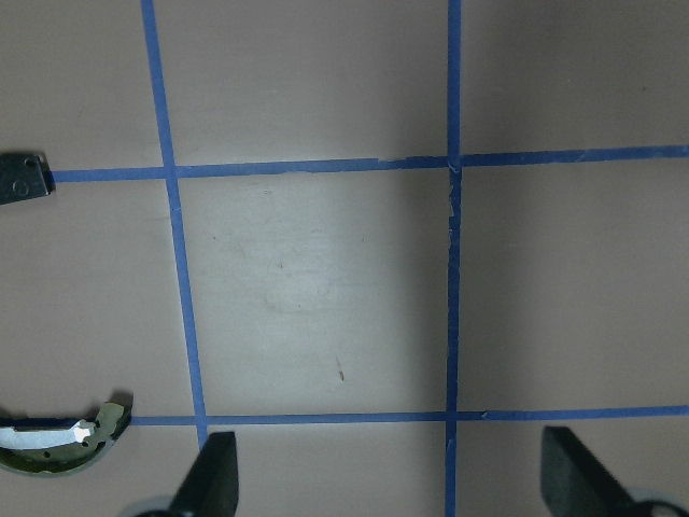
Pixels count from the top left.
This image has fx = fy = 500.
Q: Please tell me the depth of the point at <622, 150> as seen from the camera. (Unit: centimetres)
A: 40.9
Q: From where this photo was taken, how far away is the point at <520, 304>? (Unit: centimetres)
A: 44.6
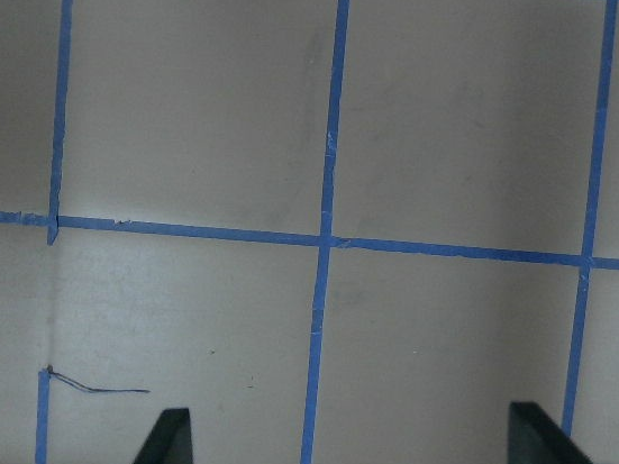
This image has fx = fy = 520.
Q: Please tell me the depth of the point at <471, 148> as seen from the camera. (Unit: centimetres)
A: 46.9
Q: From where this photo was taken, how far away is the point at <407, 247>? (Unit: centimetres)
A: 47.5
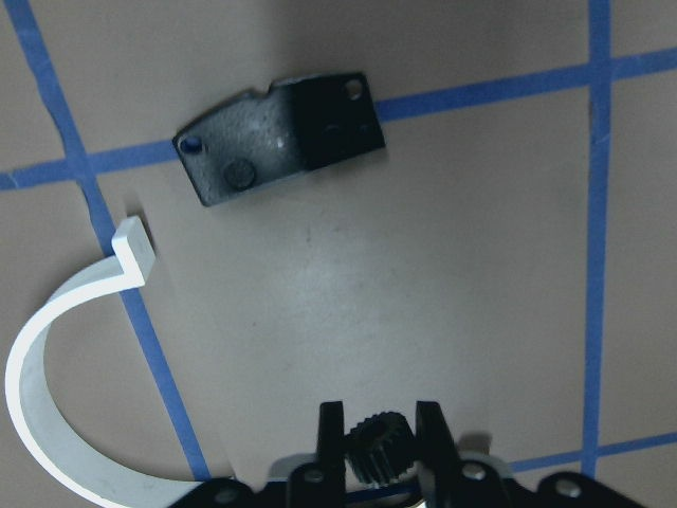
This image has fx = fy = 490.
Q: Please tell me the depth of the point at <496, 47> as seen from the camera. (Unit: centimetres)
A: 21.6
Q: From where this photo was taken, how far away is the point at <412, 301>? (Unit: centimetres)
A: 26.2
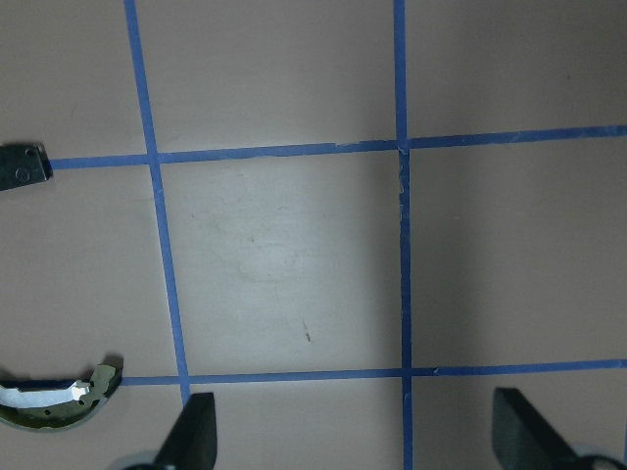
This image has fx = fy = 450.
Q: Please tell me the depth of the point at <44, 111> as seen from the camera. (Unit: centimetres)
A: 43.4
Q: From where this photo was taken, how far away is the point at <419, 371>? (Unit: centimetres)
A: 48.4
